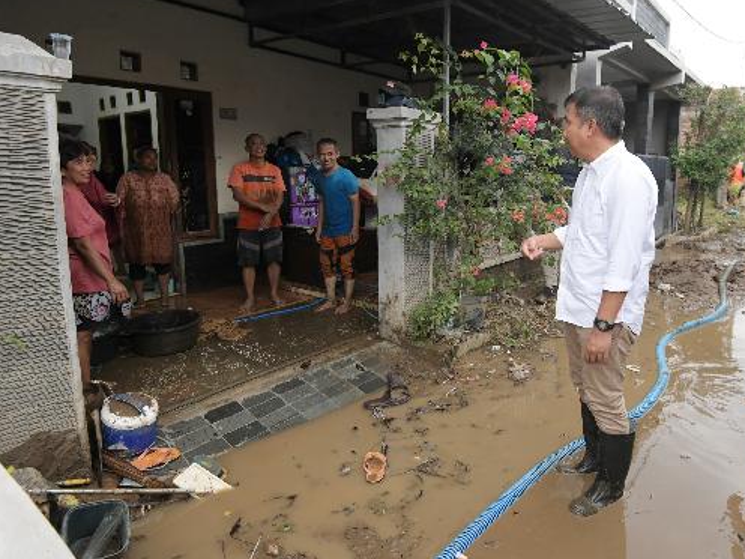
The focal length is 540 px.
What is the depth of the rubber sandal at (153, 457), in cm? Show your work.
Opposite edges: (136, 468), (177, 448)
Actual span: about 25.9 cm
Apparent span = sqrt((177 - 136)^2 + (468 - 448)^2) = 46 px
Depth = focal length * actual span / apparent span = 540 * 25.9 / 46 = 304.0 cm
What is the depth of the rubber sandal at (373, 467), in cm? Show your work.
Opposite edges: (375, 451), (375, 484)
Actual span: about 19.1 cm
Apparent span = 484 - 451 = 33 px
Depth = focal length * actual span / apparent span = 540 * 19.1 / 33 = 312.5 cm
